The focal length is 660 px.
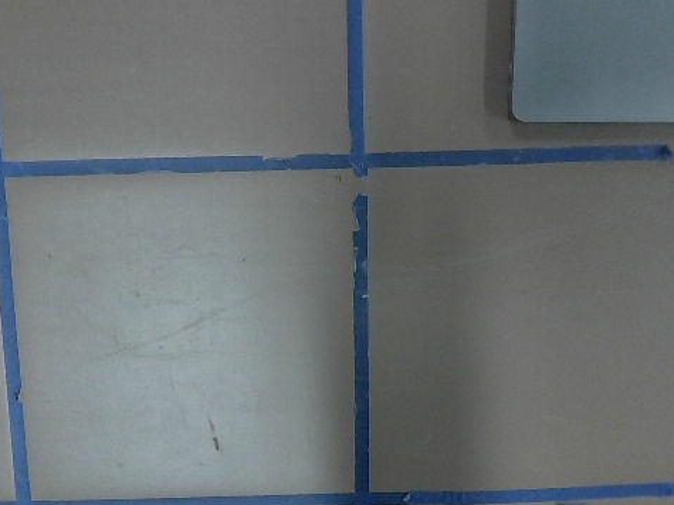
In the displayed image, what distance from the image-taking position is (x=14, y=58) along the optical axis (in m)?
0.418

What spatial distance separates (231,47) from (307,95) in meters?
0.057

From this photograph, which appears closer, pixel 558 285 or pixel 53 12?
pixel 53 12

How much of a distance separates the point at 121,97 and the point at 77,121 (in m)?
0.033

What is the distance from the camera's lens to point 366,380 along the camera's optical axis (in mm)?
456

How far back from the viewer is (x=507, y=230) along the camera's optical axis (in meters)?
0.451

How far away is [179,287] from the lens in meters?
0.441

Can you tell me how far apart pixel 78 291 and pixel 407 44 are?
10.72 inches

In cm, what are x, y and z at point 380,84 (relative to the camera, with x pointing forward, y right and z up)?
(43.5, 2.8, 10.9)

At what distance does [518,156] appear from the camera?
1.463ft

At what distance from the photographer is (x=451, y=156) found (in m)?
0.444

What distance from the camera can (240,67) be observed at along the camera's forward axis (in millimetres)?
428

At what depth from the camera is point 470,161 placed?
44.5cm

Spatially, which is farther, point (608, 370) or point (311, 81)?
point (608, 370)

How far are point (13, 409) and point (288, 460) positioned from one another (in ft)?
0.645

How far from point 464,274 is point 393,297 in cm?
5.0

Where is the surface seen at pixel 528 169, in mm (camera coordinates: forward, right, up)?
(447, 126, 55)

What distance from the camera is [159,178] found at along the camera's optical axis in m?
0.432

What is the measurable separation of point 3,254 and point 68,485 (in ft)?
0.557

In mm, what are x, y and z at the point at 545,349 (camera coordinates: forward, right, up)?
(462, 144, -67)
